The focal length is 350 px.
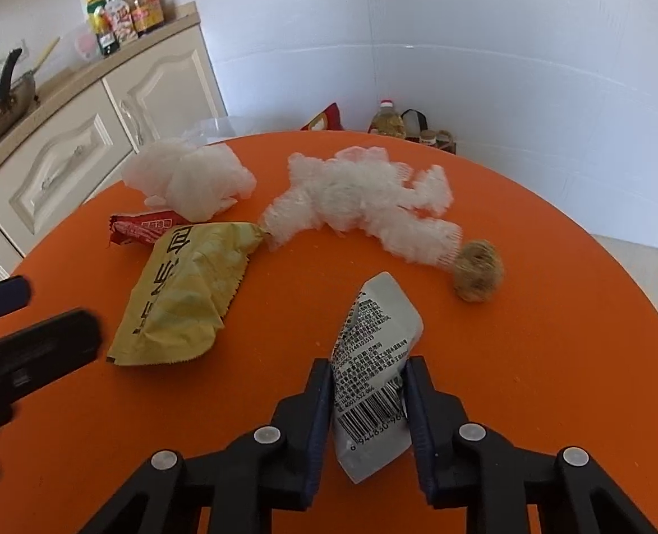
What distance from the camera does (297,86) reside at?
1.00m

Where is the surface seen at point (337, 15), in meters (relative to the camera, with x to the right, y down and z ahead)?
(0.005, -0.702, 0.779)

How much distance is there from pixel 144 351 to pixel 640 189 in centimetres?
134.0

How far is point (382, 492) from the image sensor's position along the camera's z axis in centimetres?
10.2

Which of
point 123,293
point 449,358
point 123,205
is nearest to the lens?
point 449,358

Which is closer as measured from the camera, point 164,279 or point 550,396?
point 550,396

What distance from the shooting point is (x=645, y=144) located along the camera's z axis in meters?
0.68

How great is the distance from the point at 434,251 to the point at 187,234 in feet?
0.43

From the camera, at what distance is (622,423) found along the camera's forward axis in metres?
0.09

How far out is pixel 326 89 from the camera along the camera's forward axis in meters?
0.98

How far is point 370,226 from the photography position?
0.17 metres

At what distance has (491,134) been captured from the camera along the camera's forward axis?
915mm

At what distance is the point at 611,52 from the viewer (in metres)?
0.55

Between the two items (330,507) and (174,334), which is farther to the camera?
(174,334)

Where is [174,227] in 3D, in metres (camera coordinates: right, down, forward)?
(-0.096, -0.025, 0.199)

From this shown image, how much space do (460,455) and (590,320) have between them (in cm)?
10.8

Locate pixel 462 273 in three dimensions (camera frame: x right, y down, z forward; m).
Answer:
(0.057, 0.002, 0.141)

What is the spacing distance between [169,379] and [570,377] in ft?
0.58

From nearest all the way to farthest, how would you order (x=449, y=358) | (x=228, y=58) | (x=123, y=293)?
(x=449, y=358)
(x=123, y=293)
(x=228, y=58)

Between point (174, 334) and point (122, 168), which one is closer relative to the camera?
point (174, 334)

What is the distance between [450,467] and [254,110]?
1245 mm

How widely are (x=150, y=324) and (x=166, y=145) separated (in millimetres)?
122

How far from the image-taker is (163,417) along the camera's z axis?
0.13 m
